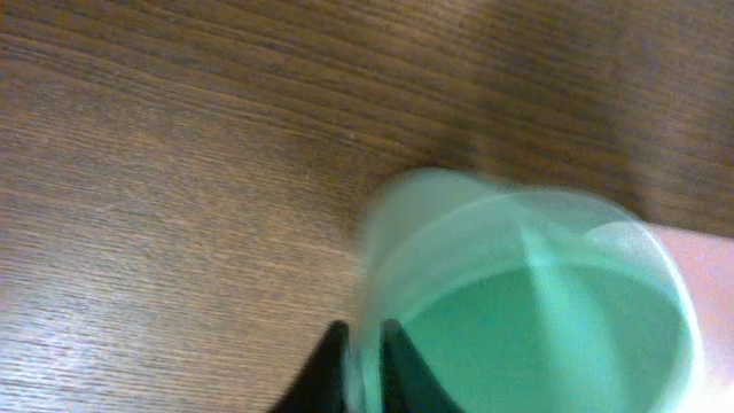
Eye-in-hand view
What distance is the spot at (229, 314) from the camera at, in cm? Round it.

16 cm

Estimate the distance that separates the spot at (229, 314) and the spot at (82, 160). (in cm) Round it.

8 cm

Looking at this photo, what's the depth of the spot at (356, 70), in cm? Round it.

14 cm

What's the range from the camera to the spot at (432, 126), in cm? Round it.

15 cm

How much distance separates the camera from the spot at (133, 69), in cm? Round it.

13 cm

